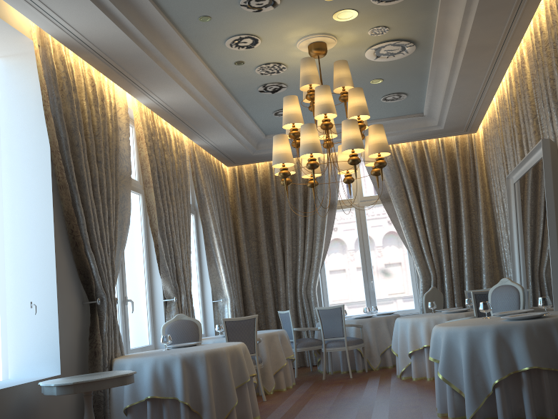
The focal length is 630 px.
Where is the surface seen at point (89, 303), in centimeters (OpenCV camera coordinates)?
(-200, 100, 683)

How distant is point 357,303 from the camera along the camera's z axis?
1879 centimetres

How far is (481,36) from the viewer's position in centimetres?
737

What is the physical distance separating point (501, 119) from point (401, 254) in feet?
30.4

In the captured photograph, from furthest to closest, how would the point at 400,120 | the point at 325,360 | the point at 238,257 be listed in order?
the point at 238,257, the point at 400,120, the point at 325,360

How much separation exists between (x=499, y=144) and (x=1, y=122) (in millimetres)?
7517

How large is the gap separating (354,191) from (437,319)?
476 cm

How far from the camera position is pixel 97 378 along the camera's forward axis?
5.29 m

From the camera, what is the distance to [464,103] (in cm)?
1000

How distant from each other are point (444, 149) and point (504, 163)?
7.22 ft

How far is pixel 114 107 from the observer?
314 inches

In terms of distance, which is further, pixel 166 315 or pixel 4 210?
pixel 166 315

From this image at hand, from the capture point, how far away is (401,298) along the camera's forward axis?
1858 centimetres

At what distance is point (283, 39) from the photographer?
759 centimetres

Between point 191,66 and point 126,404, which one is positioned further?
point 191,66

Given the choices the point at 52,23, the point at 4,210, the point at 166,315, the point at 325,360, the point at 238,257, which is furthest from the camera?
the point at 238,257

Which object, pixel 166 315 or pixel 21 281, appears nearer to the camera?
pixel 21 281

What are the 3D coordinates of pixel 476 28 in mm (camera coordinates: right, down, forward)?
(2254, -2063, 7131)

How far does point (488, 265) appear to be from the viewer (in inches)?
456

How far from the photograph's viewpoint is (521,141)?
8.77 metres

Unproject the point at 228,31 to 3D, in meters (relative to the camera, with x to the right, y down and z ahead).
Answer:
(-0.57, -2.03, 7.23)

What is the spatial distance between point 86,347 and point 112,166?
83.4 inches

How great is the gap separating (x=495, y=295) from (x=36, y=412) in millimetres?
4933
